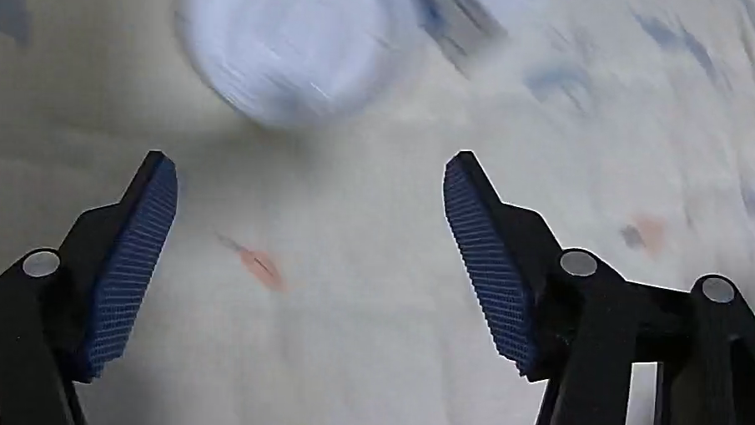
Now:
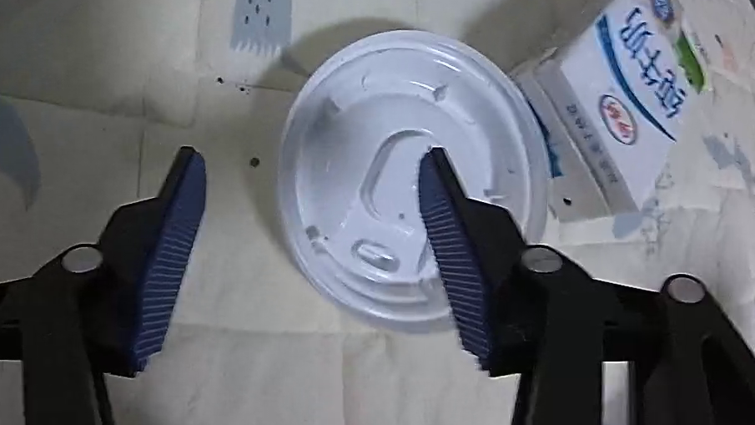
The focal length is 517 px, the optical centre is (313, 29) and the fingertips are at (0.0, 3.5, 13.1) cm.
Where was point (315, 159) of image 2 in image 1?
[226, 14]
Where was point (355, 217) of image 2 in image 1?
[262, 55]
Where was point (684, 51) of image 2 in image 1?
out of view
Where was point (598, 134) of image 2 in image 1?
out of view
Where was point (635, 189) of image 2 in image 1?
[508, 23]
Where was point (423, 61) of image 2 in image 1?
out of view
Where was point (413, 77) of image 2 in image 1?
out of view
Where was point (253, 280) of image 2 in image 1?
[181, 104]
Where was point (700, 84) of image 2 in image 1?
out of view
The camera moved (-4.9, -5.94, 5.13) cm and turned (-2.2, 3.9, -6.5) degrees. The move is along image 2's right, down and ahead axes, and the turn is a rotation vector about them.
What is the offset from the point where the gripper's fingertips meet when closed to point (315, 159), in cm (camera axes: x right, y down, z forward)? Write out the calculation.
In image 1: (226, 14)
Lens distortion: small
Without the rotation = (226, 14) rotated by (2.2, -3.9, 6.5) degrees = (193, -18)
Parallax in y = -18 - 159 = -177 px
Pixels from centre = -18 - 29 = -47 px
Depth = (focal length * move down - pixels from centre * move ahead) / parallax = (517 * (-5.94) - (-47) * 5.13) / (-177) = (-3070.98 - (-241.11)) / (-177) = -2829.87 / (-177) = 16.0 cm
Right of the camera = (x - centre x) * depth / focal length = (315 - 313) * 16.0 / 517 = 0.1 cm
Down from the camera = (y - centre y) * depth / focal length = (159 - 29) * 16.0 / 517 = 4.0 cm
Offset = (right, down, depth) - fingertips = (0.1, 4.0, 16.0) - (0.0, 3.5, 13.1) = (0.1, 0.5, 2.9) cm
Would closing now pinch that exact spot? no
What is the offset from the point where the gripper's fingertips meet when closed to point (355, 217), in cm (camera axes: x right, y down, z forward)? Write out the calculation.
In image 1: (262, 55)
Lens distortion: small
Without the rotation = (262, 55) rotated by (2.2, -3.9, 6.5) degrees = (225, 27)
Parallax in y = 27 - 217 = -190 px
Pixels from centre = 27 - 29 = -2 px
Depth = (focal length * move down - pixels from centre * move ahead) / parallax = (517 * (-5.94) - (-2) * 5.13) / (-190) = (-3070.98 - (-10.26)) / (-190) = -3060.72 / (-190) = 16.1 cm
Right of the camera ≈ 1.4 cm
Down from the camera ≈ 6.2 cm
Offset = (right, down, depth) - fingertips = (1.4, 6.2, 16.1) - (0.0, 3.5, 13.1) = (1.4, 2.7, 3.0) cm
Would closing now pinch that exact spot? no
